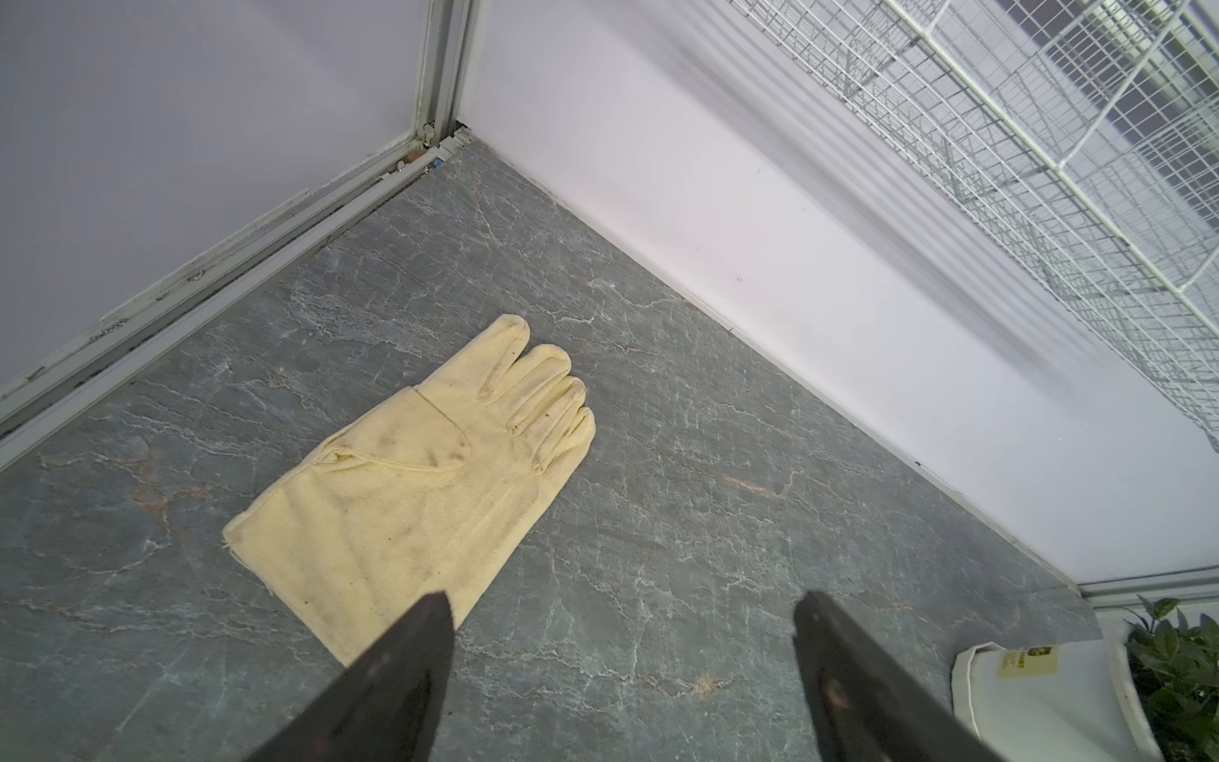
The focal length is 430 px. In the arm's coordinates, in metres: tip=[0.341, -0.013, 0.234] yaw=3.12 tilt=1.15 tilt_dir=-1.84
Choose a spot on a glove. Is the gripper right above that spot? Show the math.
Glove: pixel (408, 481)
Where the gripper would land: (434, 671)
Offset right in the image ≈ -0.041 m
Offset up in the image ≈ 0.099 m
Image right, in the arm's axes = (cos(yaw), sin(yaw)) = (cos(3.12), sin(3.12)) = (-1.000, 0.022)
Image up, in the arm's axes = (-sin(yaw), cos(yaw)) = (-0.022, -1.000)
Move = offset right × image right + offset up × image up = -0.041 × (-1.000, 0.022) + 0.099 × (-0.022, -1.000) = (0.039, -0.100) m
Target = tip + move = (0.341, -0.013) + (0.039, -0.100) = (0.380, -0.113) m
Distance to move = √(0.039² + (-0.100)²) = 0.107 m
Lined up (within 0.02 m)? 0.107 ≥ 0.02, so no
